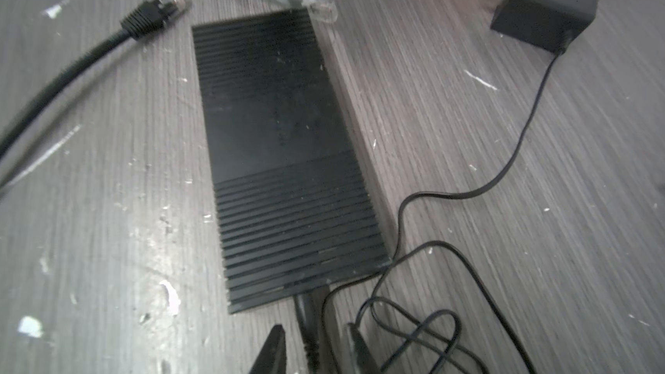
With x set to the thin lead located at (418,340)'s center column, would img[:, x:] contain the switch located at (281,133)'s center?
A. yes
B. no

B

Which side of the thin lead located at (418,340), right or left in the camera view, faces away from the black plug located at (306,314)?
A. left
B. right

B

